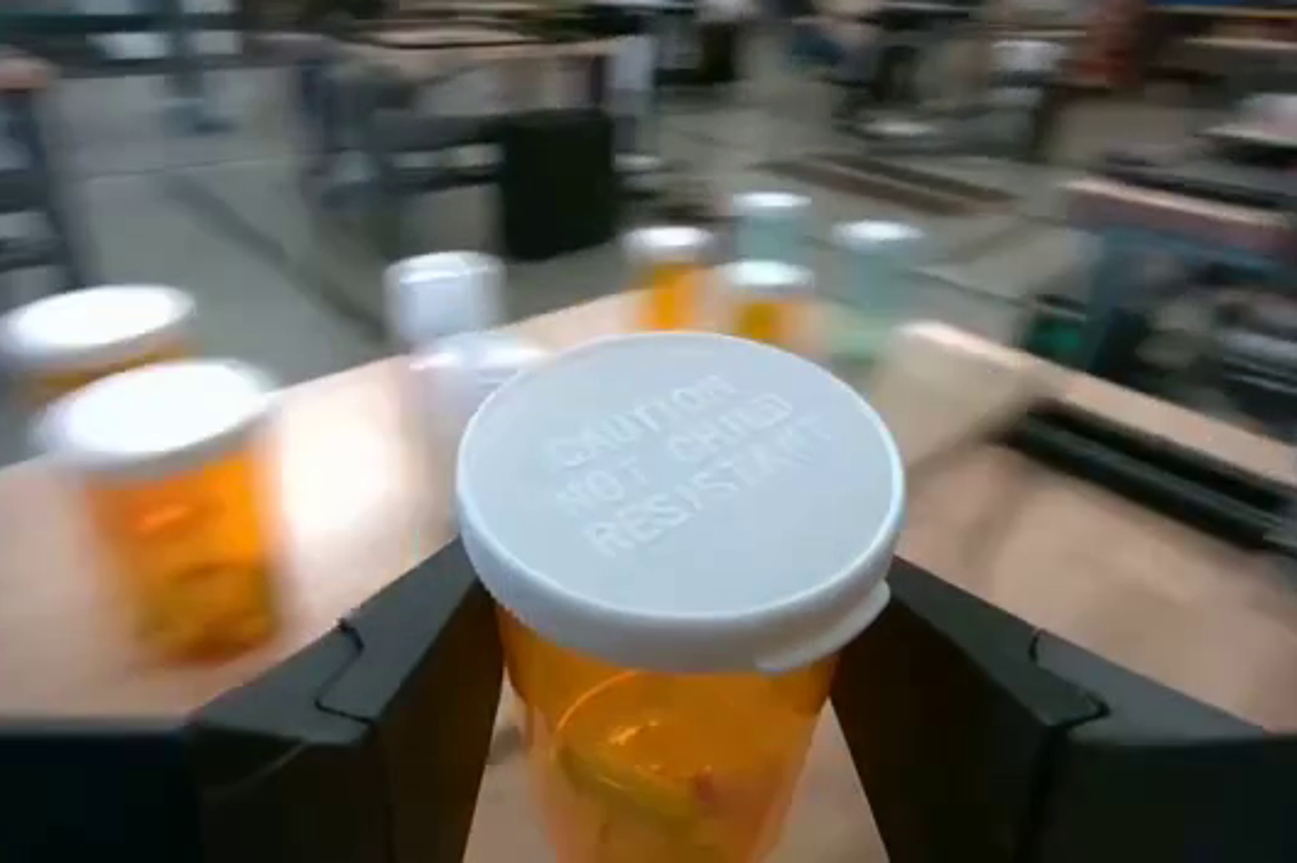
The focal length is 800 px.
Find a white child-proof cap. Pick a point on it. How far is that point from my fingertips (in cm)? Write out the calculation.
Where the fingertips would meet: at (674, 567), depth: about 11.0 cm
White child-proof cap: at (680, 491), depth: about 7.7 cm
Forward = object depth - fingertip depth = 7.7 - 11.0 = -3.3 cm
Right of the fingertips: about -0.2 cm
Down from the fingertips: about -1.3 cm
Straight-line distance = sqrt(forward^2 + right^2 + down^2) = sqrt((-3.3)^2 + (-0.2)^2 + (-1.3)^2) = 3.6 cm
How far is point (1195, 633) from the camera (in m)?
0.439
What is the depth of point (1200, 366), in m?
2.419
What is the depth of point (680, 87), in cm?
532.0
